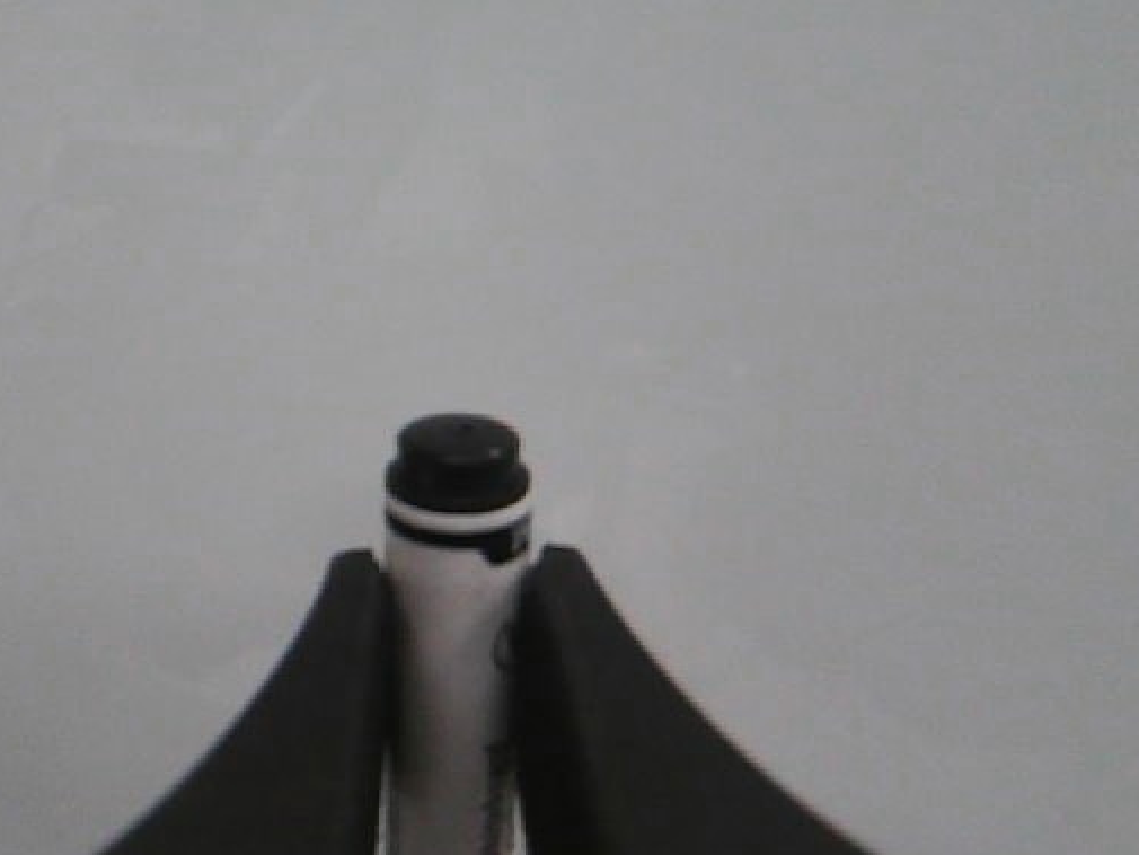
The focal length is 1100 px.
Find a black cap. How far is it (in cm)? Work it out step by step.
Pixel: (456, 463)
Edge pixels: (393, 462), (519, 462)
Size in the image = 519 - 393 = 126 px
Actual size ≈ 1.3 cm
Depth = focal length × actual size / size in the image = 1100 × 1.3 / 126 = 11.3 cm
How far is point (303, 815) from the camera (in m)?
0.070
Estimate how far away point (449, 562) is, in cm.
11.0
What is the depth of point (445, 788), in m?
0.117
